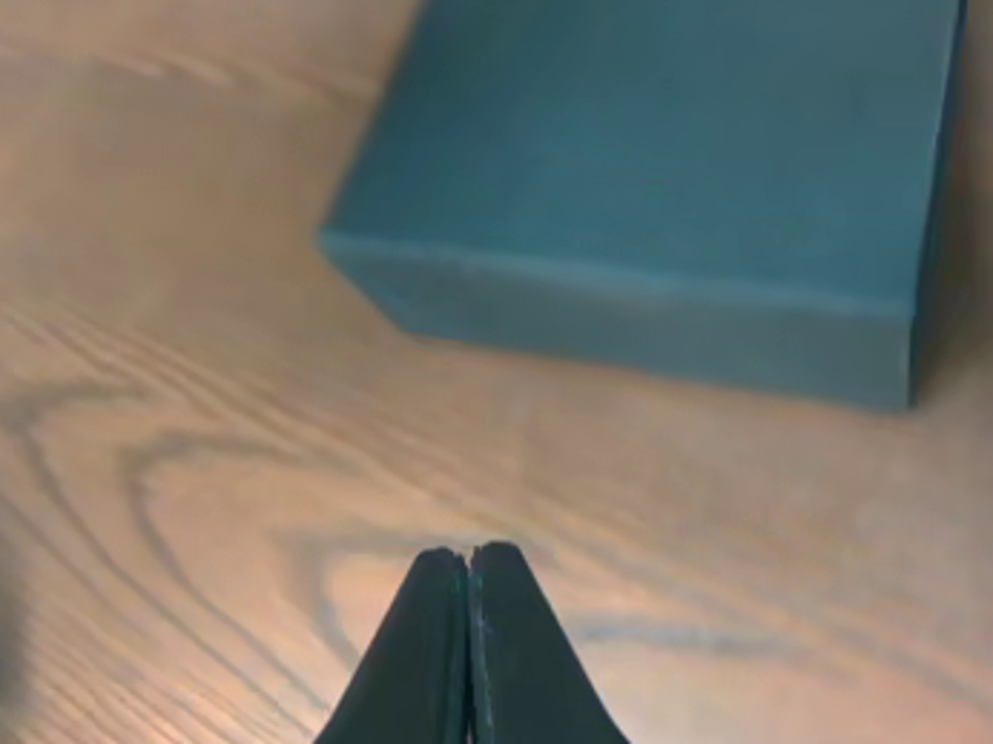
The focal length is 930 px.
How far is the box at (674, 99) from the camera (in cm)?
33.8
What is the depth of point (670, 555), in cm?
33.0
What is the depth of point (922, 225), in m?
0.260
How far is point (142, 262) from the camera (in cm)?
51.0
